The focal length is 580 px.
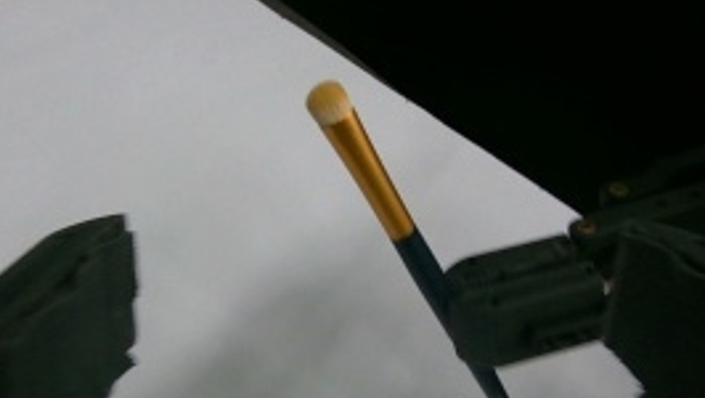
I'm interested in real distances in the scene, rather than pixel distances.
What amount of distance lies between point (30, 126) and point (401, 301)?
0.767 feet

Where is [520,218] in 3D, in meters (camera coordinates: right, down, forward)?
(0.121, 0.015, 0.424)

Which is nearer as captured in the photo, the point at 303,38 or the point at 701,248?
the point at 701,248

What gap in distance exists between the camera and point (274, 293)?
0.305 metres

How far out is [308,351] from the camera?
0.951 ft

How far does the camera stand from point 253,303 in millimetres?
295

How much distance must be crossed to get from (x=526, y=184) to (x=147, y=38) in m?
0.301

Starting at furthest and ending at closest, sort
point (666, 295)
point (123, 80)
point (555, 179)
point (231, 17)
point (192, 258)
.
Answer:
point (555, 179) > point (231, 17) > point (123, 80) > point (192, 258) > point (666, 295)

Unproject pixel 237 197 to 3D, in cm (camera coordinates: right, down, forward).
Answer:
(-6.9, -0.1, 33.8)

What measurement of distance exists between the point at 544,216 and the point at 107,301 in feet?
1.300

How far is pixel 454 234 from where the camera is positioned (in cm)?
38.8

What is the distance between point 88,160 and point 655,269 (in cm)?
30.1

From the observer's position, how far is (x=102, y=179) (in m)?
0.311

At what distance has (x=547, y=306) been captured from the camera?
15.3 centimetres

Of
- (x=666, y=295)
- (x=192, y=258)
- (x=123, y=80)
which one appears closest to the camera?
(x=666, y=295)

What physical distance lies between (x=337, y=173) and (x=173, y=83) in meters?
0.126

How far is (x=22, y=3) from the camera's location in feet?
1.248

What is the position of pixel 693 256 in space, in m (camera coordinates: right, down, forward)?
(0.047, 0.008, 0.081)

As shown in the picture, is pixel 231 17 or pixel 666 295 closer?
pixel 666 295

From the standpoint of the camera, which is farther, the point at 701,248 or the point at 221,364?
the point at 221,364

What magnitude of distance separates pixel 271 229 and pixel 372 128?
13.3 centimetres

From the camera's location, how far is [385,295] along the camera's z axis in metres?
0.332

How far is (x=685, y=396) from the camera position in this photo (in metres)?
0.079
